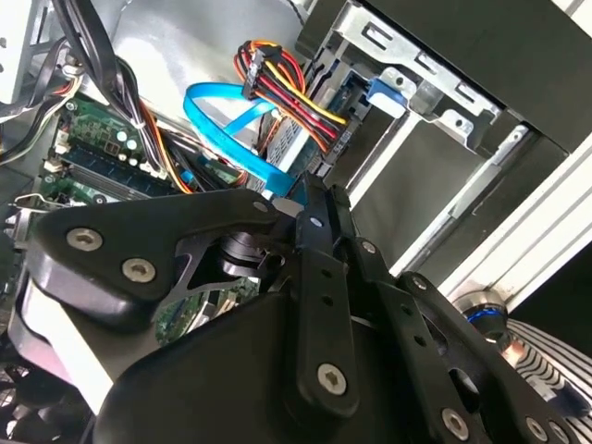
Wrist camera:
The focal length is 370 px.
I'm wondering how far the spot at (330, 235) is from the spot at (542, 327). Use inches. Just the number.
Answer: 26.9
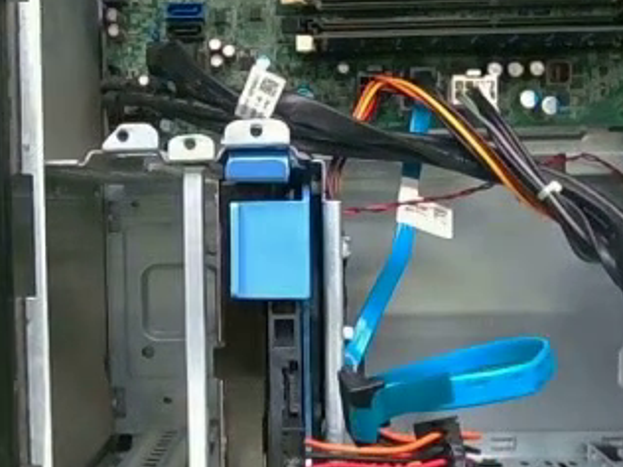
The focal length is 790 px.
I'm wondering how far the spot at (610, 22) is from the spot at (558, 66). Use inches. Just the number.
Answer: 1.1
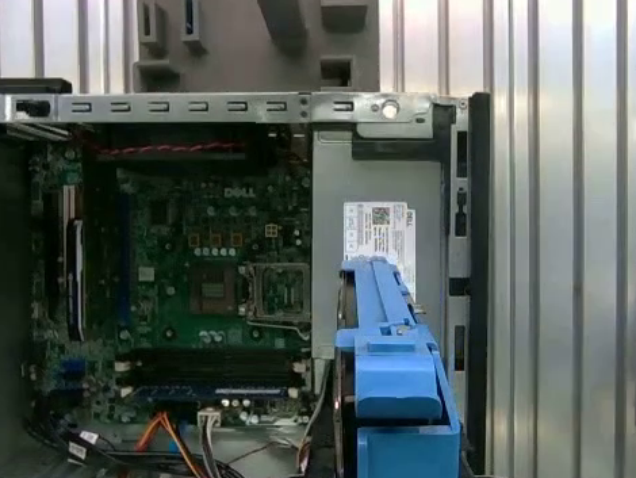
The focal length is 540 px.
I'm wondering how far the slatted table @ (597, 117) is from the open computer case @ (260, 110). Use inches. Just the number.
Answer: 12.8
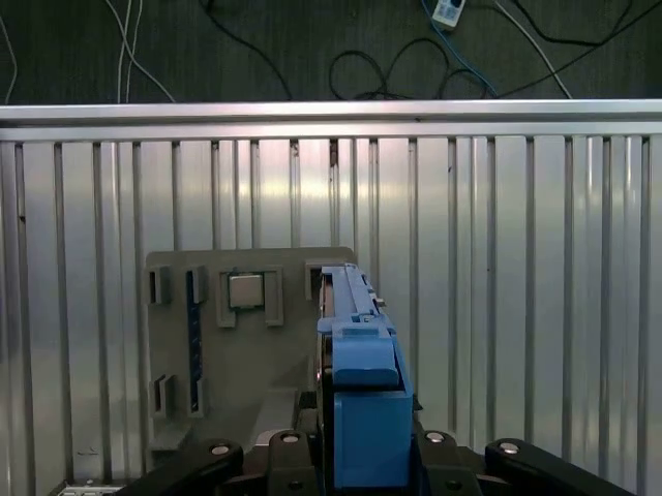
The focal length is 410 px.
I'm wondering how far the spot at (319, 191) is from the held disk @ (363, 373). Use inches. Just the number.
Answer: 12.6
